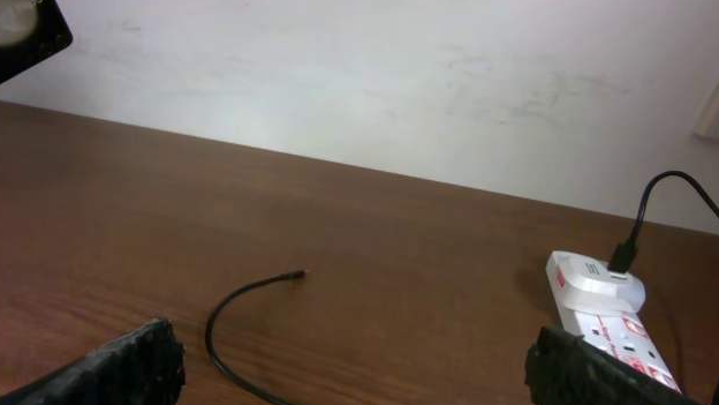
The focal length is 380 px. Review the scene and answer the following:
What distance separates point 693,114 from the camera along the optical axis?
1.661 feet

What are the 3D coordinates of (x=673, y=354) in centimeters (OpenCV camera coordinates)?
(28.8, 13.9, 34.0)

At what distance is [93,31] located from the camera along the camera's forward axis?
639 millimetres

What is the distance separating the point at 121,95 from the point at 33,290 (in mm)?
476

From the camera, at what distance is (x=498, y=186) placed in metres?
0.610

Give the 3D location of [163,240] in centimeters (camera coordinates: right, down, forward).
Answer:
(-21.5, 4.2, 40.7)

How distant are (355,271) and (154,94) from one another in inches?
20.71

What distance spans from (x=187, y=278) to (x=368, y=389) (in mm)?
202

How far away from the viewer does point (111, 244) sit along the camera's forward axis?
15.46 inches

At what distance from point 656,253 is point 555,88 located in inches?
10.31

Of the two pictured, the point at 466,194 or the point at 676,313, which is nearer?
the point at 676,313

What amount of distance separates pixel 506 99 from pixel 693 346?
1.188 ft

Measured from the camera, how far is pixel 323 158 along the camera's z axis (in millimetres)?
653

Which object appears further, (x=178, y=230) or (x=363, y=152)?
(x=363, y=152)

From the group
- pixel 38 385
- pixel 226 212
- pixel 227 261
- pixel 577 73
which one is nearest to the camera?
pixel 38 385

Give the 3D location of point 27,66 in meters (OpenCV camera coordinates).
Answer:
(-0.246, -0.101, 0.274)

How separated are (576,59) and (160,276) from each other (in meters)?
0.575

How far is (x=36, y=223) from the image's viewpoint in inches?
16.10

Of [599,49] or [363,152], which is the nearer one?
[599,49]

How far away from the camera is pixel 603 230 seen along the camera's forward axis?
0.541 m

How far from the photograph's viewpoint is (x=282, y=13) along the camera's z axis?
562 millimetres

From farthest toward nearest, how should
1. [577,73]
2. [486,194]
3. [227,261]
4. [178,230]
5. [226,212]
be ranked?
[486,194]
[577,73]
[226,212]
[178,230]
[227,261]

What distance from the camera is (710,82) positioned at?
0.486 m
